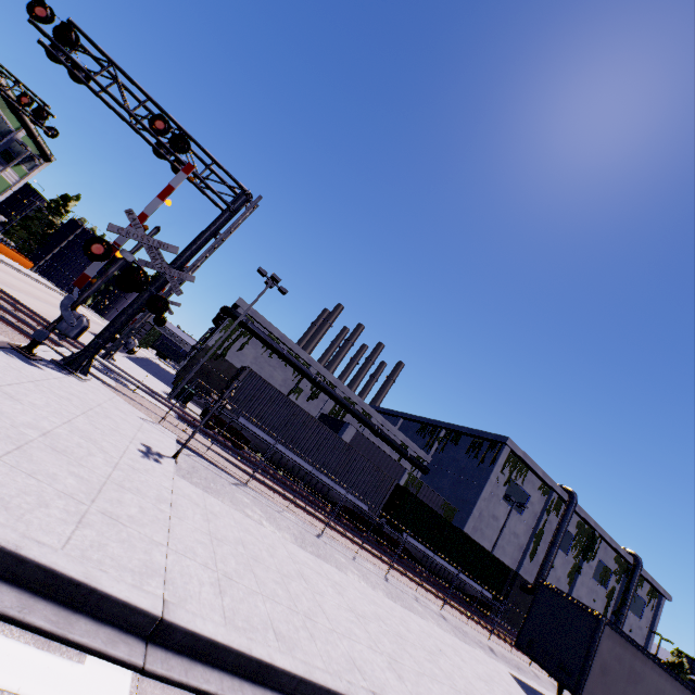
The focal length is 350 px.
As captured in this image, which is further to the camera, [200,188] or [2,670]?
[200,188]

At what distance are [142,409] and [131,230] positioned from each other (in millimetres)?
6397

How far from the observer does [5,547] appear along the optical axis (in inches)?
128

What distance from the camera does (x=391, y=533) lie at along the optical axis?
2261 centimetres

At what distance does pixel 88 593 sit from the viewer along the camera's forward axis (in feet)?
11.5

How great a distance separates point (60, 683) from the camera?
2795mm

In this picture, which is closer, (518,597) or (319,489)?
(319,489)

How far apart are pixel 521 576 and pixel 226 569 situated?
44147 millimetres

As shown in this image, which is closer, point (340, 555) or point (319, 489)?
point (340, 555)

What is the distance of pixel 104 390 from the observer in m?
12.0

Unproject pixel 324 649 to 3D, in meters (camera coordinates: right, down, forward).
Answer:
(-0.37, 4.79, 5.50)

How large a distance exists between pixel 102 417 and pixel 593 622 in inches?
714

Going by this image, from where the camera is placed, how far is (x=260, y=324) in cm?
3697

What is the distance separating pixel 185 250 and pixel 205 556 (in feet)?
34.4

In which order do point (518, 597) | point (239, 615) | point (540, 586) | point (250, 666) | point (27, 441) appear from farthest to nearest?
point (518, 597), point (540, 586), point (27, 441), point (239, 615), point (250, 666)

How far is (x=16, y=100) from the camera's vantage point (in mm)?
17547

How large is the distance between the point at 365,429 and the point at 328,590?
111ft

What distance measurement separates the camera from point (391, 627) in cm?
894

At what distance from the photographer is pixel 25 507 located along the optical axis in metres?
3.95

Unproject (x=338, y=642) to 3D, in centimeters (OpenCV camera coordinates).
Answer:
(-16, 516, 609)

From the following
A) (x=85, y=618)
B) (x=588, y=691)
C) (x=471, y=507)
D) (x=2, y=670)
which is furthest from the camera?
(x=471, y=507)

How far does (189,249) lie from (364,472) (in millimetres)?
16411

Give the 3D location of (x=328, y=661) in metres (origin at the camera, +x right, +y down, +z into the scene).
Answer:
(-0.29, 4.75, 5.25)
